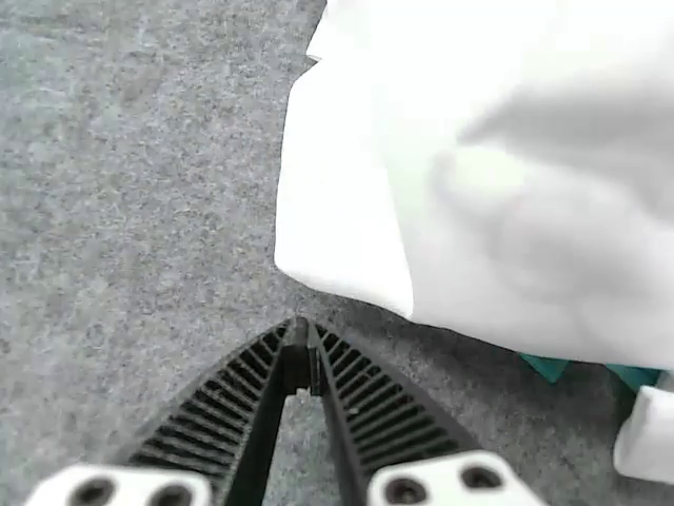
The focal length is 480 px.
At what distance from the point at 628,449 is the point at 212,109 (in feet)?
0.548

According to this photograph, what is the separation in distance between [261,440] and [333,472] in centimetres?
5.1

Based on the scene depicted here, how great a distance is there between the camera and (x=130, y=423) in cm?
14.3

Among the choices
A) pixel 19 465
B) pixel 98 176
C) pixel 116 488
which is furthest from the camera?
pixel 98 176

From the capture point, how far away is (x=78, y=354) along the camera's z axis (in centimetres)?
14.8

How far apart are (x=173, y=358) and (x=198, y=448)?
69 mm

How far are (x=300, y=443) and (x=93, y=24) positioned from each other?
6.62 inches

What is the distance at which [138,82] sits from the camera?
0.174m

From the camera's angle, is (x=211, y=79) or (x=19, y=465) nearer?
(x=19, y=465)

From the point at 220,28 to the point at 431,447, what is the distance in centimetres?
16.3

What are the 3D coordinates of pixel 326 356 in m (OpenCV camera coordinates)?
(0.000, 0.025, 0.110)

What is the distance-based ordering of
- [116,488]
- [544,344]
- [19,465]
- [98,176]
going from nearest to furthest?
1. [116,488]
2. [544,344]
3. [19,465]
4. [98,176]

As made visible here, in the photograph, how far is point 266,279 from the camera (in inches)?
6.07

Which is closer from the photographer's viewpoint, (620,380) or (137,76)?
(620,380)

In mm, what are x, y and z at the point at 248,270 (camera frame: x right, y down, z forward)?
(-25, 7, 155)

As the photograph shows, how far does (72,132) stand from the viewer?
6.67 inches

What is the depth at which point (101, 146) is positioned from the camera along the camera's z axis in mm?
168

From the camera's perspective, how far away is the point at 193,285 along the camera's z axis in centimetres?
15.4

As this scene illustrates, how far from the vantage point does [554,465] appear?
0.456ft

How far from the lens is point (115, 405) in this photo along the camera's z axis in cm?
14.4

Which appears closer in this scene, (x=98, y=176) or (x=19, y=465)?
(x=19, y=465)

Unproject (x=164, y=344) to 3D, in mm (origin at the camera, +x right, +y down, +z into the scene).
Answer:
(-50, 29, 149)

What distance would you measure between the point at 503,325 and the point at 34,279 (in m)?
0.142
